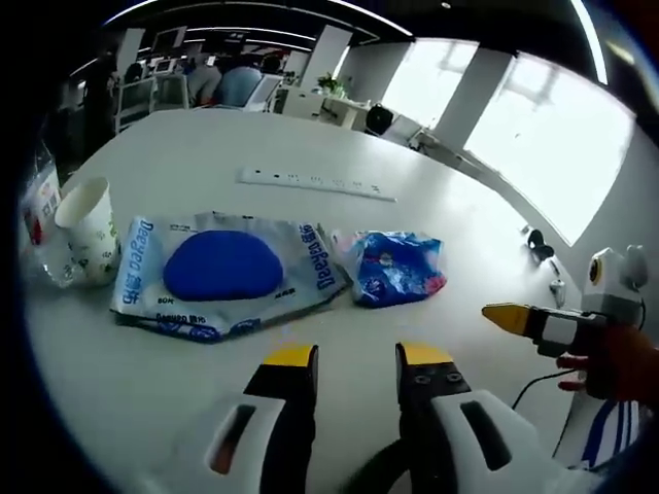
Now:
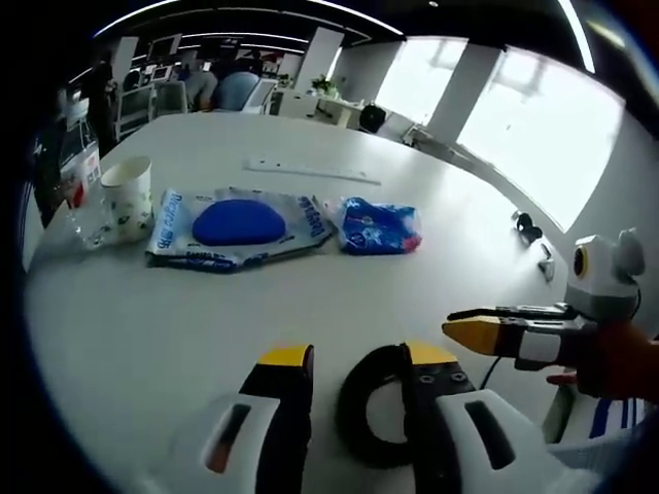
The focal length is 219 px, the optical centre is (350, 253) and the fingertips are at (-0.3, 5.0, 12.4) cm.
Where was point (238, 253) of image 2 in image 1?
[223, 314]
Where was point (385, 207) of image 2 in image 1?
[405, 238]
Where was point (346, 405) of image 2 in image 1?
out of view
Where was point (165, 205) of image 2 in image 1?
[131, 239]
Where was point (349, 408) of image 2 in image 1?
out of view
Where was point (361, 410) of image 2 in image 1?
out of view
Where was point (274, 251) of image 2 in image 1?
[269, 315]
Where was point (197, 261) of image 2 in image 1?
[170, 327]
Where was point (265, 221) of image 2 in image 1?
[256, 264]
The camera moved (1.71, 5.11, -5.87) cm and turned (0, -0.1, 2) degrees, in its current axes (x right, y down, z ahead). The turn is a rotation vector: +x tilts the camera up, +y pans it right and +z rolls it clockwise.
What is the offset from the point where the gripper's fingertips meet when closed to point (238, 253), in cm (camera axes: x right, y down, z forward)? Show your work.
Same point in image 1: (223, 314)
Lens distortion: too large to triangulate
Estimated depth ~ 20.2 cm
Right of the camera ~ -11.4 cm
Down from the camera ~ 0.0 cm
From the fingertips = (right, down, depth) - fingertips = (-11.4, 0.0, 20.2) - (-0.3, 5.0, 12.4) = (-11.1, -5.0, 7.8) cm
Would closing now pinch that exact spot? no
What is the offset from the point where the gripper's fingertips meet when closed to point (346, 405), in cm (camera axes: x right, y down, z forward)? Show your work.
Same point in image 1: out of view, so can't triangulate
Estimated depth ~ 13.2 cm
Right of the camera ~ -0.3 cm
Down from the camera ~ 11.2 cm
From the fingertips = (right, down, depth) - fingertips = (-0.3, 11.2, 13.2) - (-0.3, 5.0, 12.4) = (0.0, 6.2, 0.8) cm
Would closing now pinch that exact spot? no
